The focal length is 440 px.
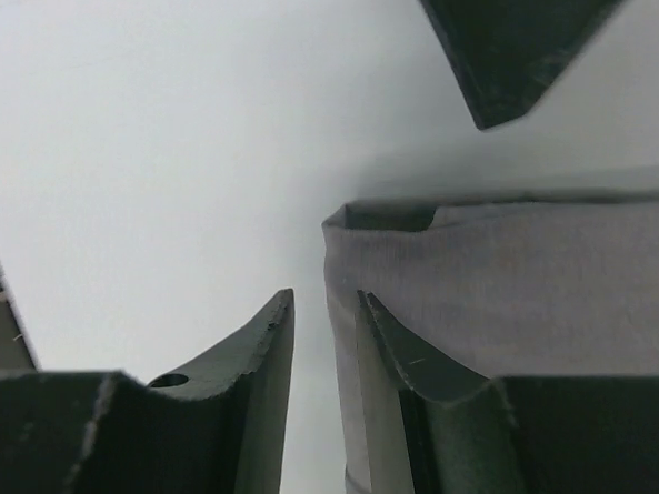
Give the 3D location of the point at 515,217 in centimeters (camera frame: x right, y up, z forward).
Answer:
(7.6, 1.3, 17.8)

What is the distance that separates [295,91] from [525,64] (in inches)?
4.45

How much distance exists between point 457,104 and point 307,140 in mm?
65

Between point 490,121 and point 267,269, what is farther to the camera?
point 267,269

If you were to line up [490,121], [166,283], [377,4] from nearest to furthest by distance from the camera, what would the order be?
1. [490,121]
2. [377,4]
3. [166,283]

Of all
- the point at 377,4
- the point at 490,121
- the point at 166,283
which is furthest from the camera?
the point at 166,283

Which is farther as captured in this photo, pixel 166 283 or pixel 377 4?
pixel 166 283

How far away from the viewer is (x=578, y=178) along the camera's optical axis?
0.187m

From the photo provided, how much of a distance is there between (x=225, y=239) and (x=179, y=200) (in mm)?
28

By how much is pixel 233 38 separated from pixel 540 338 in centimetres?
18.2

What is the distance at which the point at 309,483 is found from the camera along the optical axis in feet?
0.756

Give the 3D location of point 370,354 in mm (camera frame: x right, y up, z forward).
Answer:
(10, -25, 103)

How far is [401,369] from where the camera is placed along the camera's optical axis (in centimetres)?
8.3

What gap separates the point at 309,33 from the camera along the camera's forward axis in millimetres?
182

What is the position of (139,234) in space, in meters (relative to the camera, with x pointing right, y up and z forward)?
(-0.091, 0.006, 0.208)

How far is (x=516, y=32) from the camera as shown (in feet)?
0.290

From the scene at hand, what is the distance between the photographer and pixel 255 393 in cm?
7.4

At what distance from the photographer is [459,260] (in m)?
0.180

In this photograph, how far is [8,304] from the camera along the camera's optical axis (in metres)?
0.221

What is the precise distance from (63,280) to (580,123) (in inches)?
9.85

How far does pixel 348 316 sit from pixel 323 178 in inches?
2.44

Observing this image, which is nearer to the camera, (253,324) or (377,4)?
(253,324)

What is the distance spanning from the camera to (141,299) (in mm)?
215
